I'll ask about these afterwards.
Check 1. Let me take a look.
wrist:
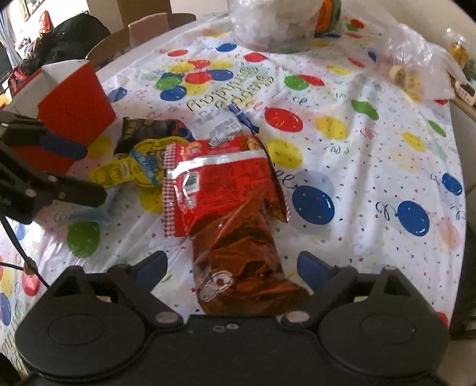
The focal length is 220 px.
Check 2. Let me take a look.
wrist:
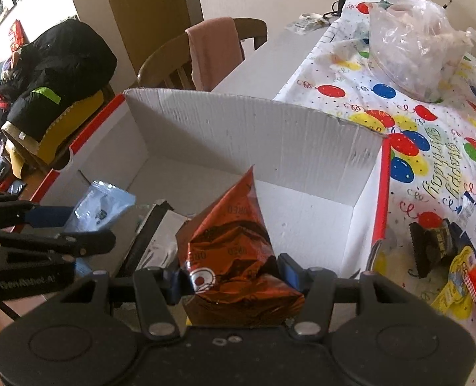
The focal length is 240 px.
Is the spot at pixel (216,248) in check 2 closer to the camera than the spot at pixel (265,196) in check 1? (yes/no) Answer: yes
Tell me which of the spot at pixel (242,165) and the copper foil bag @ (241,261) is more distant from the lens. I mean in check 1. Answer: the spot at pixel (242,165)
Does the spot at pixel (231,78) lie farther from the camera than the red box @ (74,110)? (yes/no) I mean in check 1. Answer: yes
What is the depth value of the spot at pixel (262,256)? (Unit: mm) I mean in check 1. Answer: roughly 121 mm
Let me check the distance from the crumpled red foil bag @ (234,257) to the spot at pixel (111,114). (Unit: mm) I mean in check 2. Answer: roughly 212 mm
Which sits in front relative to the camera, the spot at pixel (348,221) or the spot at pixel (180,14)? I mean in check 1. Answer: the spot at pixel (348,221)
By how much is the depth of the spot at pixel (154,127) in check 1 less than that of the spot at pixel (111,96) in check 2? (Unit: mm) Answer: 1288 mm
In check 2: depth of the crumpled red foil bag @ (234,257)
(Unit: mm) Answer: roughly 111 mm
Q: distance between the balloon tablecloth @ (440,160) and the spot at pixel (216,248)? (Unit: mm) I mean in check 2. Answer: roughly 346 mm
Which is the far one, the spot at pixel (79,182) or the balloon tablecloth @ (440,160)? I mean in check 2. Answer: the balloon tablecloth @ (440,160)
